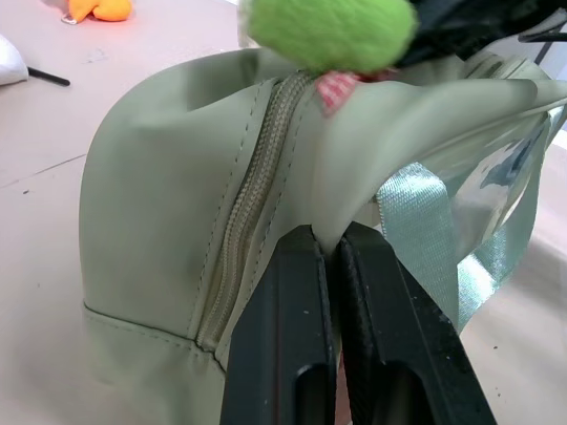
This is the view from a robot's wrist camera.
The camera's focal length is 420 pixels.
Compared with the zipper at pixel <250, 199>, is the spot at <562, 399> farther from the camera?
yes
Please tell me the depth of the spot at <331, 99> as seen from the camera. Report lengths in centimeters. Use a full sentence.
The estimated depth of the spot at <331, 99> from the camera is 9.9 cm.
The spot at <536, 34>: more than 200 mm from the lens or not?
no
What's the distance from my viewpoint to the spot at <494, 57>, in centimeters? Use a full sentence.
The estimated depth of the spot at <494, 57> from the camera is 15.7 cm.
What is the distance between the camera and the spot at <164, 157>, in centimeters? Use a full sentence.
Along the camera's viewing axis, the spot at <164, 157> is 11.7 cm out.
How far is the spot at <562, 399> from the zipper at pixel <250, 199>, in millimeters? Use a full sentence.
In the real scene, the spot at <562, 399> and the zipper at pixel <250, 199> are separated by 248 mm, point to point.
